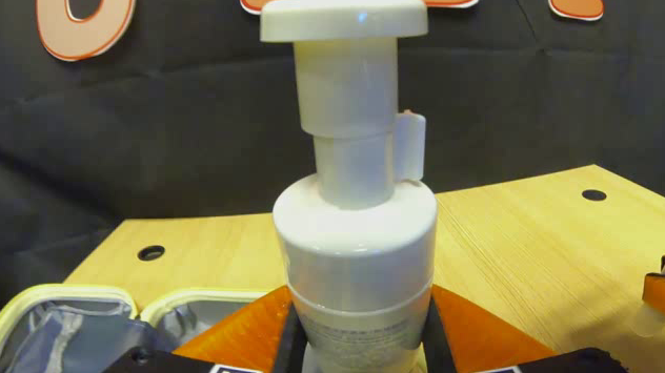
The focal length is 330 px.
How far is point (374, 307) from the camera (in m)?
0.090
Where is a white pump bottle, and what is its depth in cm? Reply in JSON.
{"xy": [350, 225], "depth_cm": 8.7}
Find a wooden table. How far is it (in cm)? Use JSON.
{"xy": [525, 254], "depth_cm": 42.4}
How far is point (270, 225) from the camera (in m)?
0.586
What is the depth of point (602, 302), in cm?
30.0
